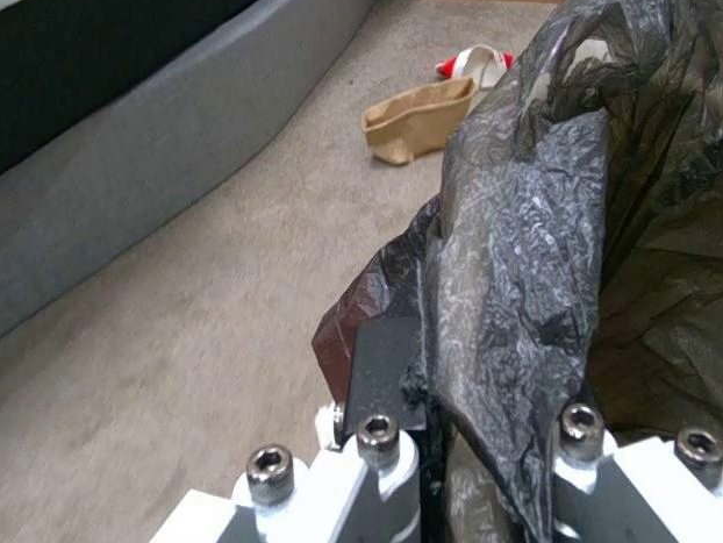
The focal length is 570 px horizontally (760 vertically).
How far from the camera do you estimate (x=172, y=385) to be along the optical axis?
0.666 meters

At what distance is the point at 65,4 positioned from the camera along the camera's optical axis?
706mm

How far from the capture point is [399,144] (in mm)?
936

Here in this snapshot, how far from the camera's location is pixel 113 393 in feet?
2.194

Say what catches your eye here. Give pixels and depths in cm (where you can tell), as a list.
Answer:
- brown paper bag (421, 119): 93.6 cm
- crinkled black bag (665, 220)

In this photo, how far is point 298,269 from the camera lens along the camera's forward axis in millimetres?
779

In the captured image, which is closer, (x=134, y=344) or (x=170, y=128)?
(x=134, y=344)

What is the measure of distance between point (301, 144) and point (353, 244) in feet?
0.835

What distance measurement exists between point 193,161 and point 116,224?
13.4 centimetres

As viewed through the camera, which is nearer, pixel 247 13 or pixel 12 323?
pixel 12 323

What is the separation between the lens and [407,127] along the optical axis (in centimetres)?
93.4

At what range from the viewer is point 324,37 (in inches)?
44.48

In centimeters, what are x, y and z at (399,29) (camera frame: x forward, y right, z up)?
(128.8, 8.8, 41.5)

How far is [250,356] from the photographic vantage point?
26.80 inches

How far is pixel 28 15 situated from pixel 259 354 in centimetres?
39.3

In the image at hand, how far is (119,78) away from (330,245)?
0.328m

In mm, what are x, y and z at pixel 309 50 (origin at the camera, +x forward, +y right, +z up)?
(1080, -96, 314)

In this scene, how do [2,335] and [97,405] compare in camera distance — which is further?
[2,335]
